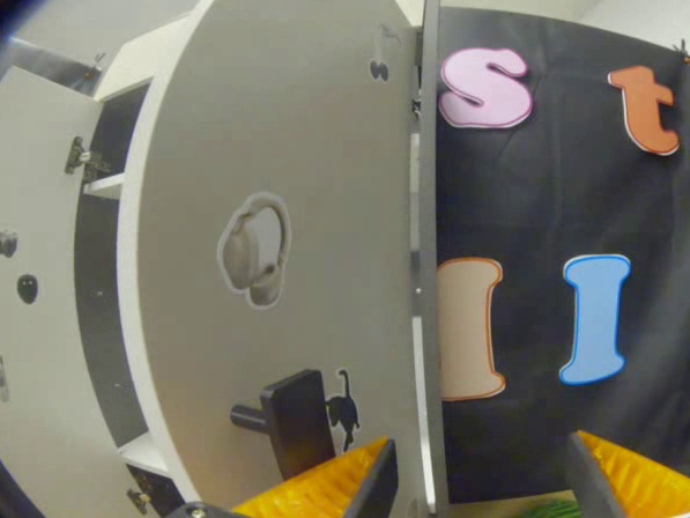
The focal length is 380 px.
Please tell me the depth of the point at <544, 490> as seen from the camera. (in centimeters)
In camera coordinates, the point at <544, 490> has a depth of 63.9cm.
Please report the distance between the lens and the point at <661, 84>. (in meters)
The z-distance from the camera to the point at <661, 84> is 0.570m.
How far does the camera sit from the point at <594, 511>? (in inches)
The point at <594, 511> is at a depth of 2.8in.
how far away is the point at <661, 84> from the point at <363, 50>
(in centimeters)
The distance of the point at <363, 50> from the point at <661, 84> is about 86.0cm.
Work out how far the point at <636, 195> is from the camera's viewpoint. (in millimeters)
The depth of the point at <636, 195> is 596mm.
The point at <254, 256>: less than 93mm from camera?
No
